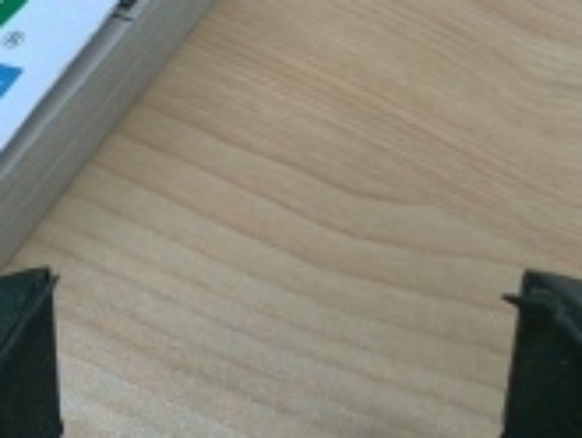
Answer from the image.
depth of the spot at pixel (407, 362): 13.3 centimetres.
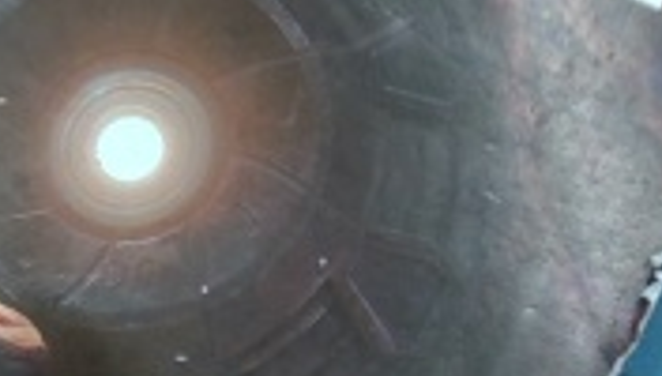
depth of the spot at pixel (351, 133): 9.2 centimetres.
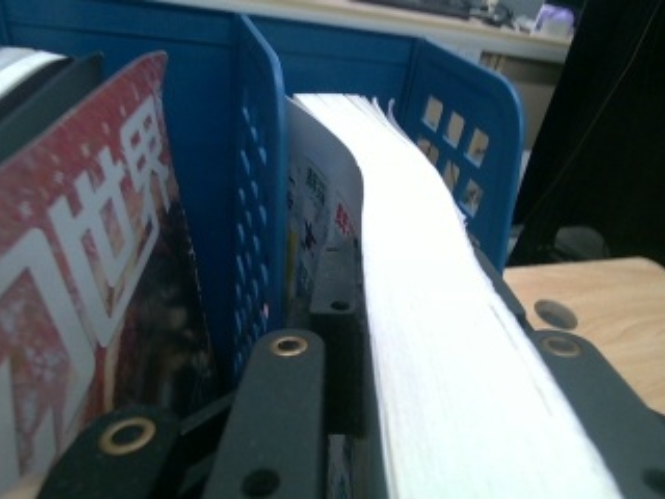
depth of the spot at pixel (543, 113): 168.3 centimetres.
